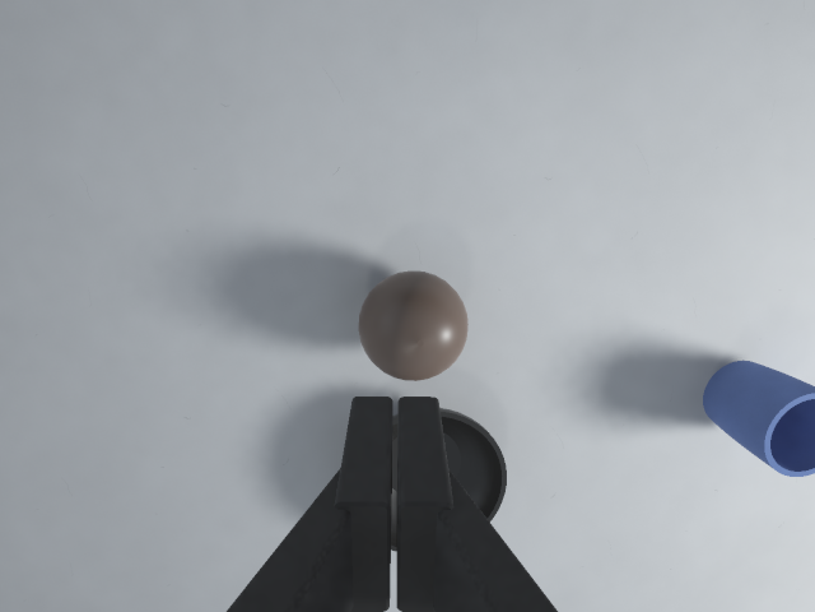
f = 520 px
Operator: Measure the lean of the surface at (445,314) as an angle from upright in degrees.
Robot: 51
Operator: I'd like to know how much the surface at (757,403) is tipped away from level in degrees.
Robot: 89
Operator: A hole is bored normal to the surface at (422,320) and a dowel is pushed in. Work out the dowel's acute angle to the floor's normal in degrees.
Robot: 22
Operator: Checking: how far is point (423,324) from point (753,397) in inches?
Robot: 8
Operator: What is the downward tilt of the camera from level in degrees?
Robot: 74
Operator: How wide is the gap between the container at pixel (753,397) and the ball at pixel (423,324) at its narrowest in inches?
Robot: 7
